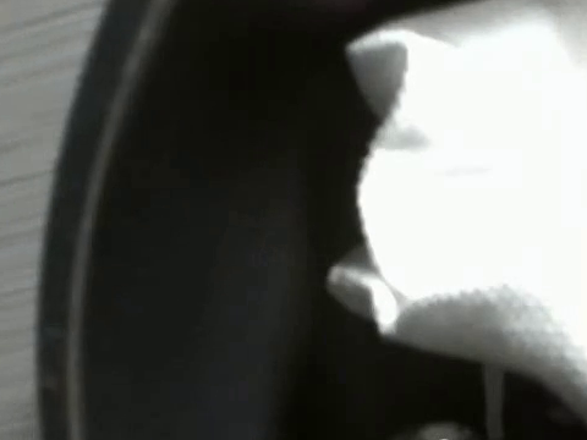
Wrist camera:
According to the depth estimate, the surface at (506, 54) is 14 cm from the camera.
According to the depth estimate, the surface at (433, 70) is 14 cm from the camera.
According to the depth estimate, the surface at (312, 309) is 18 cm from the camera.
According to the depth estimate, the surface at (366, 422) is 19 cm from the camera.
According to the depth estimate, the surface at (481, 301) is 12 cm from the camera.
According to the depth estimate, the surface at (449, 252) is 12 cm from the camera.
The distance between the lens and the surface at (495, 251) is 12 cm.
